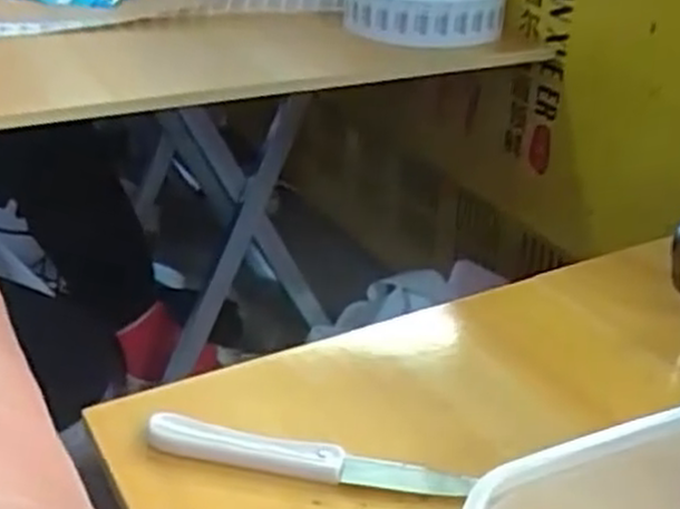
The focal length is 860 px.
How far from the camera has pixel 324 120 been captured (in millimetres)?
1495

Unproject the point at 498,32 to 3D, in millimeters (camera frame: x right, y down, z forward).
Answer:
(174, -243, 950)

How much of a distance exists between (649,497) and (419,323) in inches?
7.10

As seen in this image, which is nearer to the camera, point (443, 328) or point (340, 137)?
point (443, 328)

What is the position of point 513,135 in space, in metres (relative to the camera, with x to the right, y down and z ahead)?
(0.210, -0.144, 1.046)

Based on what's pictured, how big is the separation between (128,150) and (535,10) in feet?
3.022

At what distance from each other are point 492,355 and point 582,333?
5.5 cm

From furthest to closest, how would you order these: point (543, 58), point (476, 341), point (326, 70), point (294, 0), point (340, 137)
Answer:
point (340, 137)
point (294, 0)
point (543, 58)
point (326, 70)
point (476, 341)

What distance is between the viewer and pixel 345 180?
155.4 centimetres

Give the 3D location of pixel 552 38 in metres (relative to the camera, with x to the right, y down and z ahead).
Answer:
(0.227, -0.231, 0.925)

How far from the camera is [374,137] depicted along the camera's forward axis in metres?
1.394

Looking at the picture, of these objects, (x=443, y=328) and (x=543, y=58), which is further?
(x=543, y=58)

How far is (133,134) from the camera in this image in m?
1.568

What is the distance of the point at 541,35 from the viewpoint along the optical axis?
3.131ft

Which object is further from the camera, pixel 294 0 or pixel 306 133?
pixel 306 133

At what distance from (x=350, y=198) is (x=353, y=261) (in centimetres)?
15.5

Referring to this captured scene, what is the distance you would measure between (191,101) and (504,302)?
374 mm

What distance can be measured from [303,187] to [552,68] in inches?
30.94

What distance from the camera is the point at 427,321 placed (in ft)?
1.720

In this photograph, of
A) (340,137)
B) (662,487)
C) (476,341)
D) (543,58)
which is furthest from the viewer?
(340,137)

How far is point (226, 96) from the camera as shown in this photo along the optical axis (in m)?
0.776

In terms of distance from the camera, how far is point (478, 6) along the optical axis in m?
0.914

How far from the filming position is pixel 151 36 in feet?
3.158
